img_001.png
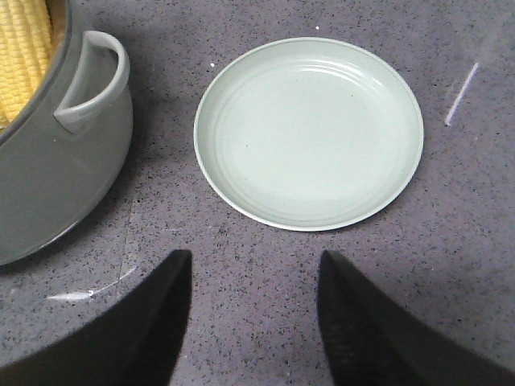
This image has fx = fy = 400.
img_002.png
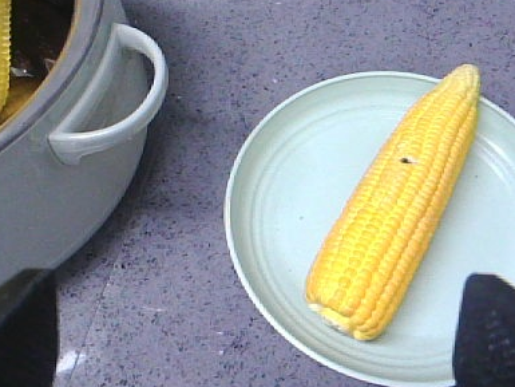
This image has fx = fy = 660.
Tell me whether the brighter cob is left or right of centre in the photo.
Right
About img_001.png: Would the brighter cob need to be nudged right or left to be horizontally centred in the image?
Right
